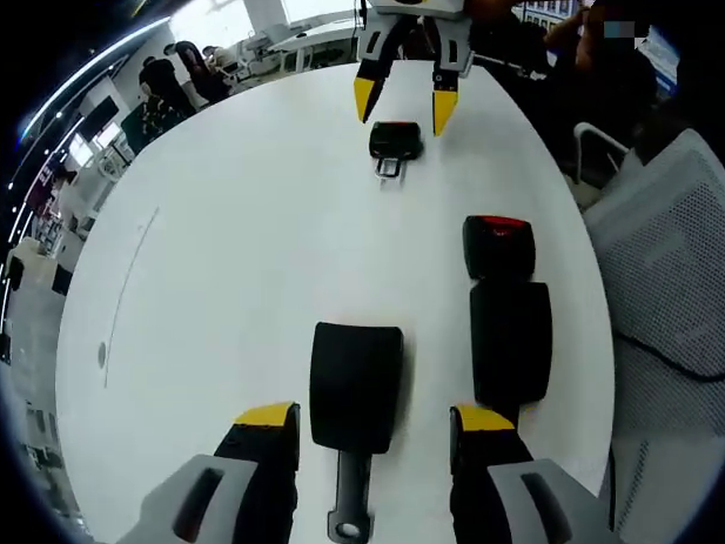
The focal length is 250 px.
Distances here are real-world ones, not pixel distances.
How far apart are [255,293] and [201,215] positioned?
0.482ft

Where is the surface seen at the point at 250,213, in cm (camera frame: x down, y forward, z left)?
(-6.0, 23.0, 11.3)

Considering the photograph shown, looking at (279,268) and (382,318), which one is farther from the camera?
(279,268)

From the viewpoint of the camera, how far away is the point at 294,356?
16.2 centimetres

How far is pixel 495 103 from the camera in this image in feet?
0.903

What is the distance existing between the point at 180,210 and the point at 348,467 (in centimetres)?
34.4

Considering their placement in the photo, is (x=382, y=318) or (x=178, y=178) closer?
(x=382, y=318)

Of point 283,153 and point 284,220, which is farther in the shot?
point 283,153

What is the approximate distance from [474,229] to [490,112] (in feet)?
0.812

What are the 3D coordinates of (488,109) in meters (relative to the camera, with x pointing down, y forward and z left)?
(-0.236, 0.267, -0.175)

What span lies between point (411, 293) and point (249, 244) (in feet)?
0.489

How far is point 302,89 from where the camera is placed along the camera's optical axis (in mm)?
366

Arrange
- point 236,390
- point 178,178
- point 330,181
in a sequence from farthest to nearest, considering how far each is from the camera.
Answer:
point 178,178
point 330,181
point 236,390

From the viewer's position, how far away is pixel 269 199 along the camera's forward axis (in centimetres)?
23.3

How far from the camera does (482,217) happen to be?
0.156 m

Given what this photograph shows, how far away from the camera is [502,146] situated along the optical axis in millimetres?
227

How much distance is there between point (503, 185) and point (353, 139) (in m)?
0.170

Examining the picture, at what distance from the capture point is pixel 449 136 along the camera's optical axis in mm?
241

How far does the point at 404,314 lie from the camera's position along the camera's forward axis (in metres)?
0.164

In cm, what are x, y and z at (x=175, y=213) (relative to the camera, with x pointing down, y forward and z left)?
(-8.4, 26.4, 25.5)

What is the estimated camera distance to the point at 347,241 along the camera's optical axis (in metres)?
0.196

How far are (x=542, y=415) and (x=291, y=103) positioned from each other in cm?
50.4

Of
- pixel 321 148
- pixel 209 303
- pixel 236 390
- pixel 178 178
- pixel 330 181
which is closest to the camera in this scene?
pixel 236 390
